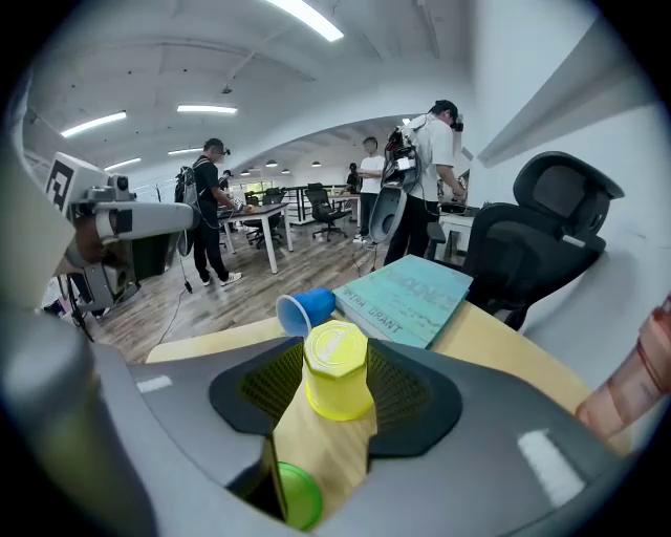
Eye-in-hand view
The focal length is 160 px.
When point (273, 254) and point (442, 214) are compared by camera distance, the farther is point (273, 254).
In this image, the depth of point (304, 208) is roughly 4.027 m.
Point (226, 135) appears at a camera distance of 3.886 m.
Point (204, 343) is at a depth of 0.207 m.
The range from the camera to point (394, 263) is 0.357 m.
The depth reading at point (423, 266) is 0.333 m.
